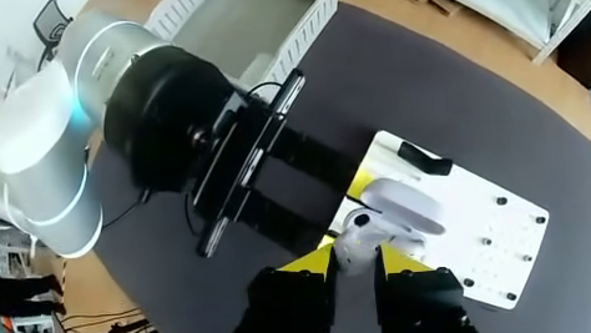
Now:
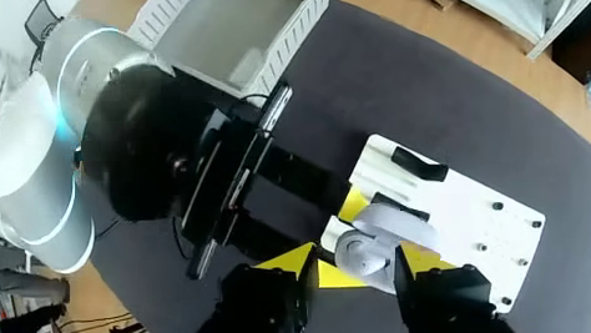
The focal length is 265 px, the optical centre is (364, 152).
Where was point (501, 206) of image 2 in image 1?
[505, 201]
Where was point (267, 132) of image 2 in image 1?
[281, 115]
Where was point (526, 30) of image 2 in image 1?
[531, 36]
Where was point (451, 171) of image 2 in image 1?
[456, 166]
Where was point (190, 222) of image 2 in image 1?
[203, 197]
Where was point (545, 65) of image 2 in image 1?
[550, 70]
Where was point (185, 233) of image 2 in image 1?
[197, 209]
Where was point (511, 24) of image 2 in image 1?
[517, 29]
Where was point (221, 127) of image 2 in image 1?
[237, 110]
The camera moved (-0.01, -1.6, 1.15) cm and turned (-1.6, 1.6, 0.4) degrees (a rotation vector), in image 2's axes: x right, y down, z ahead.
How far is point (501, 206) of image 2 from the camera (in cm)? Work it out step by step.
In image 1: (505, 201)
Lens distortion: too large to triangulate
Estimated depth ~ 31.8 cm
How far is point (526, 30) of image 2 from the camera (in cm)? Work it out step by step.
In image 1: (531, 36)
Lens distortion: too large to triangulate
Estimated depth ~ 113.4 cm
